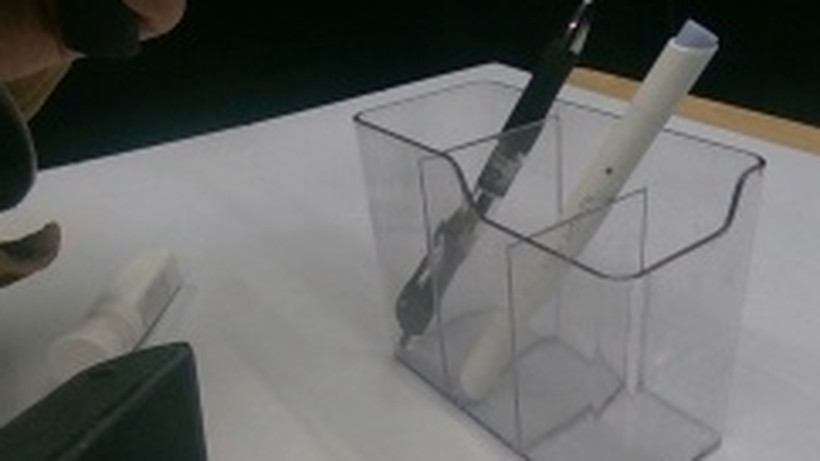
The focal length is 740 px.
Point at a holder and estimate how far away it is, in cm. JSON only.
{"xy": [608, 398], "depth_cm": 20.3}
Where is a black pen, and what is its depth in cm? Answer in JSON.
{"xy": [452, 242], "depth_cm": 23.1}
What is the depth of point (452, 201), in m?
0.222
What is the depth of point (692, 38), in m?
0.209
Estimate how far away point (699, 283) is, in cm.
20.0
